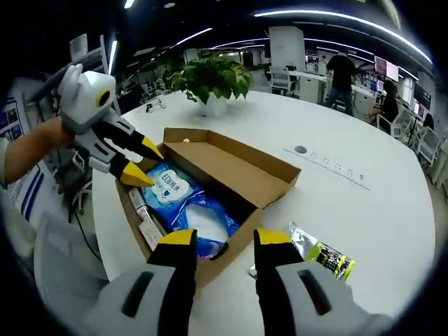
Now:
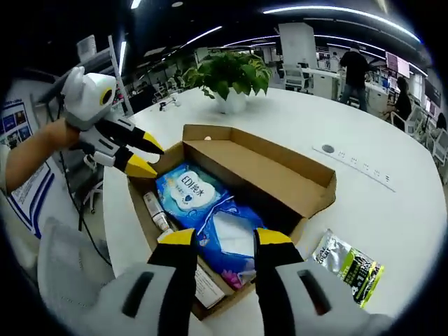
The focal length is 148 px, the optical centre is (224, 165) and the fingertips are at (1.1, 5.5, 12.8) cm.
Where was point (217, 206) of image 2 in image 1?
[190, 199]
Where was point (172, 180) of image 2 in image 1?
[154, 178]
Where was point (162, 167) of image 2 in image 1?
[145, 166]
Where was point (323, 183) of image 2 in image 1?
[287, 179]
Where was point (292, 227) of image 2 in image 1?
[247, 216]
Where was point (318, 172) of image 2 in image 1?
[283, 170]
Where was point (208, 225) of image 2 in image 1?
[181, 215]
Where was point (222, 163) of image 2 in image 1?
[195, 163]
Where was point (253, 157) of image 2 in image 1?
[224, 157]
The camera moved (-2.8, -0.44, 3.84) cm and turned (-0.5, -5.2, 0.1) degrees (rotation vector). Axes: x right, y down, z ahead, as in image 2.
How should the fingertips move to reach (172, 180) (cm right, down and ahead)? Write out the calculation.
Same point in image 1: (154, 178)
Lens distortion: small
Without the rotation = (154, 178) rotated by (0.5, 5.2, -0.1) degrees = (170, 176)
Shift in y = 176 − 180 = -4 px, too small to triangulate
Depth ≈ 31.6 cm
Right of the camera ≈ -11.6 cm
Down from the camera ≈ 3.5 cm
Offset = (right, down, depth) − fingertips = (-11.6, 3.5, 31.6) − (1.1, 5.5, 12.8) = (-12.7, -2.0, 18.8) cm
Between the fingers? no
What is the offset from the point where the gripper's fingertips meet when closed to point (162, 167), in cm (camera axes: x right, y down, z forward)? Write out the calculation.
Same point in image 1: (145, 166)
Lens distortion: small
Without the rotation = (145, 166) rotated by (0.5, 5.2, -0.1) degrees = (162, 165)
Shift in y = 165 − 167 = -2 px, too small to triangulate
Depth ≈ 31.4 cm
Right of the camera ≈ -14.1 cm
Down from the camera ≈ 0.5 cm
Offset = (right, down, depth) − fingertips = (-14.1, 0.5, 31.4) − (1.1, 5.5, 12.8) = (-15.2, -5.0, 18.6) cm
Between the fingers? no
